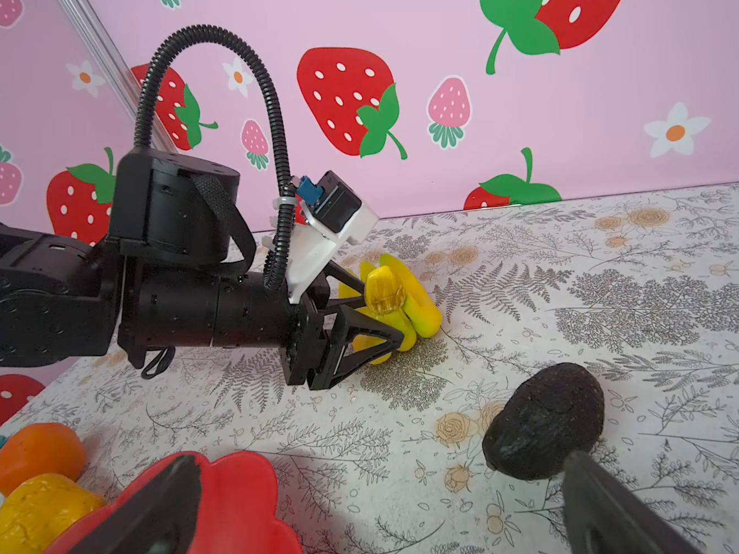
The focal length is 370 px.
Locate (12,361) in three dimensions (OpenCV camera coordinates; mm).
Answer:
(-193, 42, 209)

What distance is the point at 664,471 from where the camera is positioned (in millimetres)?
235

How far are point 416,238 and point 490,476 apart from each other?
360 mm

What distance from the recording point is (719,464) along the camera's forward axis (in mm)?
226

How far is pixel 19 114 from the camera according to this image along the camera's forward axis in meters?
0.659

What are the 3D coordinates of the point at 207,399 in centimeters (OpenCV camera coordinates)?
(-19.6, 13.7, 46.0)

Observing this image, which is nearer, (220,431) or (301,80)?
(220,431)

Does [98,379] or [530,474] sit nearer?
[530,474]

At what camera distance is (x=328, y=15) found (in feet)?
1.802

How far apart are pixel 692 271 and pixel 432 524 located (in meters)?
0.322

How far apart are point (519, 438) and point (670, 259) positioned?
10.48 inches

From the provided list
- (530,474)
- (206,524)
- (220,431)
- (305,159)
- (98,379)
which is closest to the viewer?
(530,474)

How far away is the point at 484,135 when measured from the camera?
546 mm

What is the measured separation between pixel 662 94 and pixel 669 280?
9.07 inches

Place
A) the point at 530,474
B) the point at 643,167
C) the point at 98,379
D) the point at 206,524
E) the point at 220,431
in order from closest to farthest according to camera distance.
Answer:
1. the point at 530,474
2. the point at 206,524
3. the point at 220,431
4. the point at 643,167
5. the point at 98,379

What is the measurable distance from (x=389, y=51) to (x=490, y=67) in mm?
150

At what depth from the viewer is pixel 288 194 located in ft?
0.832

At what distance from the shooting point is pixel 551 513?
0.791 feet

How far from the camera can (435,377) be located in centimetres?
35.8

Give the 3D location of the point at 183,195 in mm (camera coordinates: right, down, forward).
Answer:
(-113, -47, 229)

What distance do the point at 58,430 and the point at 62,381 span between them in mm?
257

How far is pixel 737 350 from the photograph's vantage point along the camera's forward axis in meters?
0.273

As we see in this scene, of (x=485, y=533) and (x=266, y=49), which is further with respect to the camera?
(x=266, y=49)
